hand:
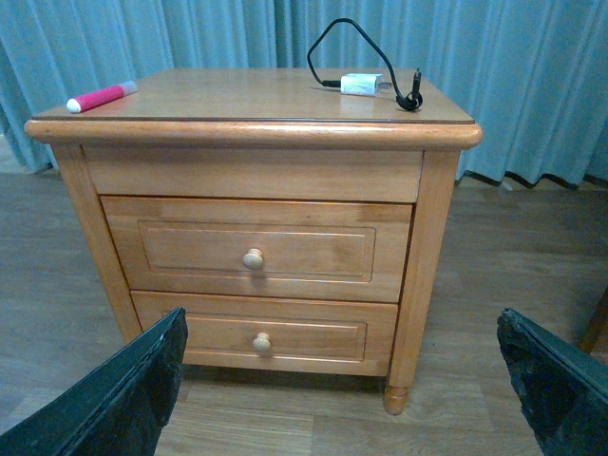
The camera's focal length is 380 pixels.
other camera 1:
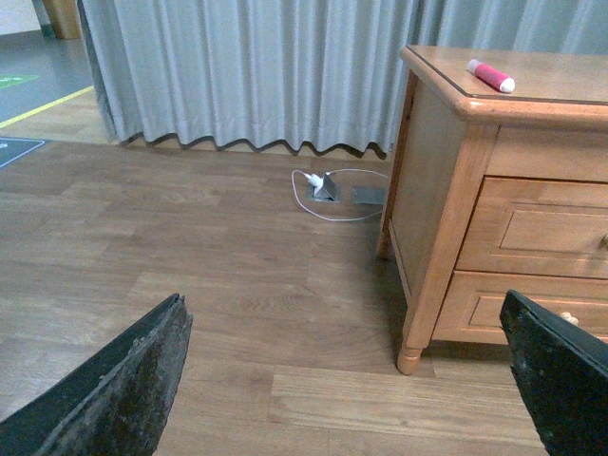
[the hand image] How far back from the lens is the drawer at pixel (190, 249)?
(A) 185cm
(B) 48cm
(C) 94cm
B

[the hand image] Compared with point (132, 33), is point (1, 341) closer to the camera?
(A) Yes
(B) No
A

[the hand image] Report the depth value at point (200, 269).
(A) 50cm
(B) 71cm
A

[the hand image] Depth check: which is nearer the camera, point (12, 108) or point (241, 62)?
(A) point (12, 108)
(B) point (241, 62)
B

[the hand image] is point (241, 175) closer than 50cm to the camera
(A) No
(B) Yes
B

